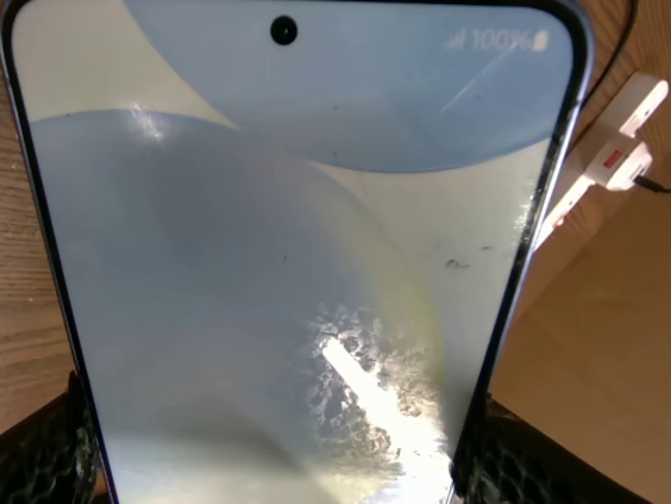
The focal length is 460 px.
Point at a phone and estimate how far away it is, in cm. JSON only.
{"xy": [294, 153], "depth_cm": 6.4}
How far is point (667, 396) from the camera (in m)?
0.720
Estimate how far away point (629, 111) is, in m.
0.436
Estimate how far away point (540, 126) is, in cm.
5.9
